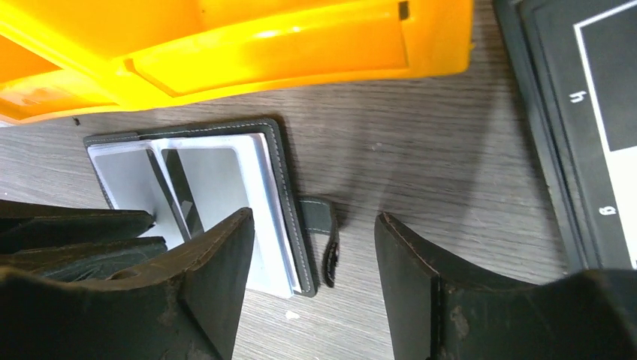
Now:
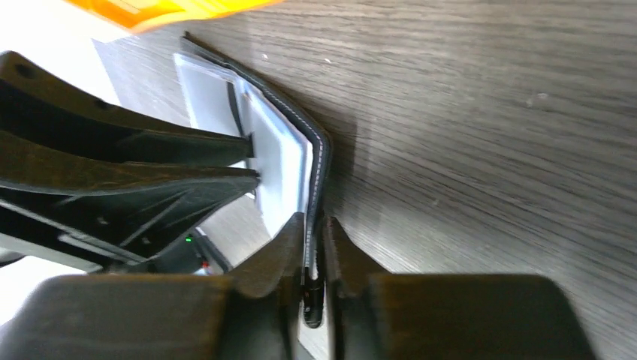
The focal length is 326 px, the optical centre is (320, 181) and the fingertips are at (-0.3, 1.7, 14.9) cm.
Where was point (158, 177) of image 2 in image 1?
[61, 259]
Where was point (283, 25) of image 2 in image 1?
[193, 112]
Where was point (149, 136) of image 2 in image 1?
[40, 223]
